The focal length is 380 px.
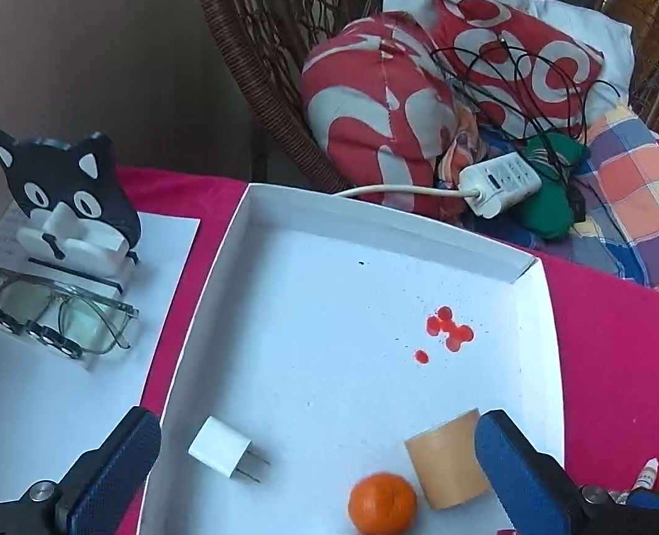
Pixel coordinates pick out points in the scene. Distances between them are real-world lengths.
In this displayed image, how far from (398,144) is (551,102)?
48.0 centimetres

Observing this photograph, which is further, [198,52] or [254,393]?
[198,52]

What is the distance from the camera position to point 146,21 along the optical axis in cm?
39.4

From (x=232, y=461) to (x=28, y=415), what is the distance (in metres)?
0.156

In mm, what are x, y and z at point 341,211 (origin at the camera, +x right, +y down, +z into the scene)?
(9, -44, 290)

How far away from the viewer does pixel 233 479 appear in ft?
0.642

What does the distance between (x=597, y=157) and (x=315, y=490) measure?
0.667 metres

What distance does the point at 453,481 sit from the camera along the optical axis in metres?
0.178

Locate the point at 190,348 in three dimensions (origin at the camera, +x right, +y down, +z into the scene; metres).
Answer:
(-0.082, 0.046, 0.208)

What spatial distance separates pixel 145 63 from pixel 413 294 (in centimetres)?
46.5

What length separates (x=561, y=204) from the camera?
414mm

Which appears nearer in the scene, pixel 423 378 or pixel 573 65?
pixel 423 378

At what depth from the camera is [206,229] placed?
11.58 inches

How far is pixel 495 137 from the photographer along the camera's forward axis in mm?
584

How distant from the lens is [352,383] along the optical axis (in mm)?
244

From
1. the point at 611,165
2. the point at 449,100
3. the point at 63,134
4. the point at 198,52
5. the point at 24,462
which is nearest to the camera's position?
the point at 24,462

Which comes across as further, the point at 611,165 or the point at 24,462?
the point at 611,165

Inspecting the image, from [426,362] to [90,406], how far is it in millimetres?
238

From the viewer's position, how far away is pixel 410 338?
0.890ft

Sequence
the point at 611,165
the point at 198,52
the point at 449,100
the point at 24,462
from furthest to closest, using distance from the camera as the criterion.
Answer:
the point at 198,52, the point at 611,165, the point at 449,100, the point at 24,462

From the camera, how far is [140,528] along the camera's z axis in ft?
0.469

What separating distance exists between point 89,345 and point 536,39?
79.4cm

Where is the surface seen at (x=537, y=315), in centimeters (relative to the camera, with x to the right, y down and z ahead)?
(17.1, 3.5, 27.6)
